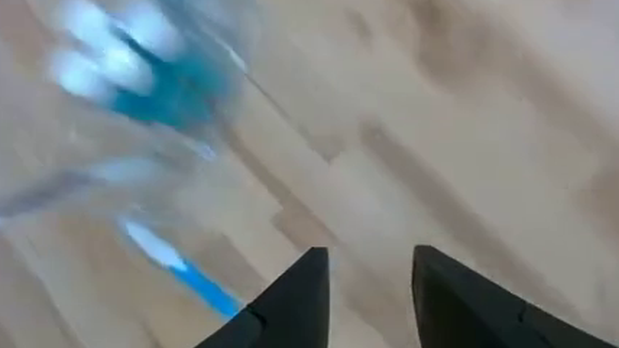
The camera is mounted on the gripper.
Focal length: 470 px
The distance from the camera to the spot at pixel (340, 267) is 31.2 cm.
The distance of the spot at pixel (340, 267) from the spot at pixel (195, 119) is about 15.2 cm.
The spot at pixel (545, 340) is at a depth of 6.1 cm.
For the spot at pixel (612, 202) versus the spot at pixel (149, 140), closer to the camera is the spot at pixel (612, 202).
